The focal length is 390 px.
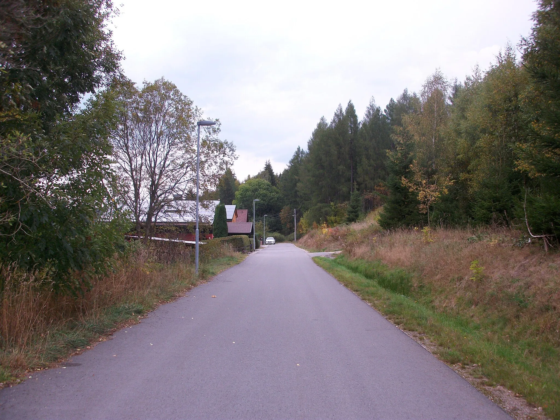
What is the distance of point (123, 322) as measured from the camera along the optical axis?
25.5 feet

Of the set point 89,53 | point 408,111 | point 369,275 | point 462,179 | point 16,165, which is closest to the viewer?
point 16,165

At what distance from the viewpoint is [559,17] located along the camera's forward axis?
9.34m

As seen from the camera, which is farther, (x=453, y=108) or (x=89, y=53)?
(x=453, y=108)

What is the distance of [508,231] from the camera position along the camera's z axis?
1249cm

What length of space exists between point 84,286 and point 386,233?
66.0 feet

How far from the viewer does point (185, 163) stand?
19.4m

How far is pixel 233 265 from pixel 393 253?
34.7 ft

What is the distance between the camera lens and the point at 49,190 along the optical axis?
6.54 m

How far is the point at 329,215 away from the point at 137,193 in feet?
145

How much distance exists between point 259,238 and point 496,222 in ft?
172

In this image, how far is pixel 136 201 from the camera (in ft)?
60.7

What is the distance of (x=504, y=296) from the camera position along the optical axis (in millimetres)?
8078

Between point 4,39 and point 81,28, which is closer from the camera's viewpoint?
point 4,39

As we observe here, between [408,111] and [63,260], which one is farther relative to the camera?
[408,111]

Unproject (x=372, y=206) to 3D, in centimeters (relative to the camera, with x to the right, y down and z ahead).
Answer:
(1340, -54, 5678)

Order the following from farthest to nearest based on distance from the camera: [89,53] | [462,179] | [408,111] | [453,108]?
1. [408,111]
2. [453,108]
3. [462,179]
4. [89,53]

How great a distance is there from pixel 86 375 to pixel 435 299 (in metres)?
8.64

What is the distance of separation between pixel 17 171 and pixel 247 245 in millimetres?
36411

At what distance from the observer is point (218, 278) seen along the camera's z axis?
16.9m

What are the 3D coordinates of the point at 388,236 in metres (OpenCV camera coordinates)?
(6.22, 1.54, 22.31)

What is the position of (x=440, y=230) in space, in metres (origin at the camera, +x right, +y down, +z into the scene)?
(7.18, 0.94, 17.52)

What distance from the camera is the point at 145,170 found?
18797 millimetres
